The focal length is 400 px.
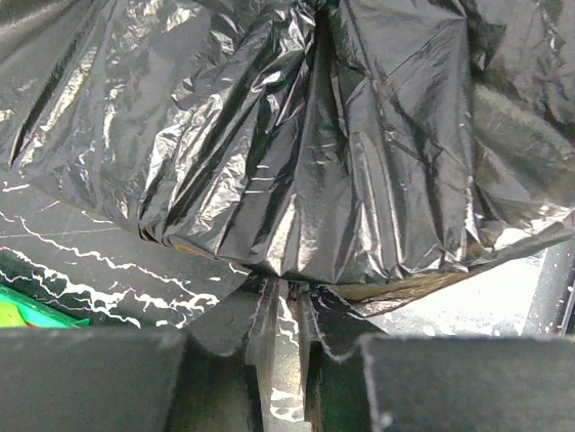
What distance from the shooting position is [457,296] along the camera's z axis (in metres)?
0.38

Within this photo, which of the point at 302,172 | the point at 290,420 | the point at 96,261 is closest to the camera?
the point at 302,172

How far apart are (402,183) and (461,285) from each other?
1.041 ft

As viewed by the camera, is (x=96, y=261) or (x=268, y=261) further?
(x=96, y=261)

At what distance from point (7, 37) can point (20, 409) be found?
0.13 meters

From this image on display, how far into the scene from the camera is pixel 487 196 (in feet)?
0.33

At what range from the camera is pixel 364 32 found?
117mm

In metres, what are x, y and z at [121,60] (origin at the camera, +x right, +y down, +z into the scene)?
(-0.048, -0.045, 0.115)

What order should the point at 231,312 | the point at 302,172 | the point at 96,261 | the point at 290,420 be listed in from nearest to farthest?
1. the point at 231,312
2. the point at 302,172
3. the point at 290,420
4. the point at 96,261

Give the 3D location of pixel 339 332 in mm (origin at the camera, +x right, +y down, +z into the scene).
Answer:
(10, 23, 79)

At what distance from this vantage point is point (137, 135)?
0.360 ft

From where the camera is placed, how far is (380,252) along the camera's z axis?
0.10 meters

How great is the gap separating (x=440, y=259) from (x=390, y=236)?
0.01 metres

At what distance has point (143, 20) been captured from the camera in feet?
0.38

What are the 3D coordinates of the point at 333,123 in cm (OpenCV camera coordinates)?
(1.3, -2.7, 11.6)

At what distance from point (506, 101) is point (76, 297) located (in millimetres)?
423

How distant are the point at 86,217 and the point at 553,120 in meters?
0.42

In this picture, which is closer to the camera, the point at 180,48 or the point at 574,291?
the point at 180,48

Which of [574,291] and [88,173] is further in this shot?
[574,291]

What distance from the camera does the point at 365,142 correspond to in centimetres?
10.9

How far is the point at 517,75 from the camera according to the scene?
0.11 m

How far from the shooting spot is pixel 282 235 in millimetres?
103
